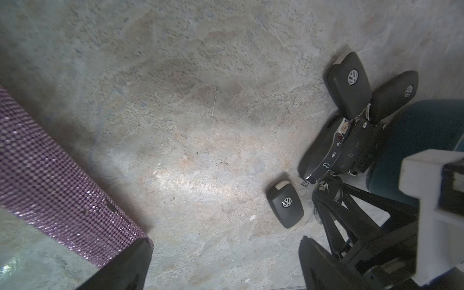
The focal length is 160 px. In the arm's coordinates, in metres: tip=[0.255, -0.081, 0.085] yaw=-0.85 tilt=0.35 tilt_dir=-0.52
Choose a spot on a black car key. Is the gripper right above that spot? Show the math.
Black car key: pixel (345, 79)
Spot straight below the gripper: (201, 180)
Error right in the picture ≈ 0.139 m
Error up in the picture ≈ 0.087 m
Picture right, in the arm's axes = (cos(yaw), sin(yaw)) = (cos(-0.85), sin(-0.85)) = (0.660, -0.751)
Picture up, in the arm's axes = (-sin(yaw), cos(yaw)) = (0.751, 0.660)
Move = error right · picture right + error up · picture up = 0.139 · (0.660, -0.751) + 0.087 · (0.751, 0.660) = (0.157, -0.047) m
Goal = tip + move = (0.255, -0.081) + (0.157, -0.047) = (0.412, -0.128) m
Length of the move = √(0.157² + (-0.047)²) = 0.164 m
Lined up (within 0.02 m)? 0.164 ≥ 0.02, so no
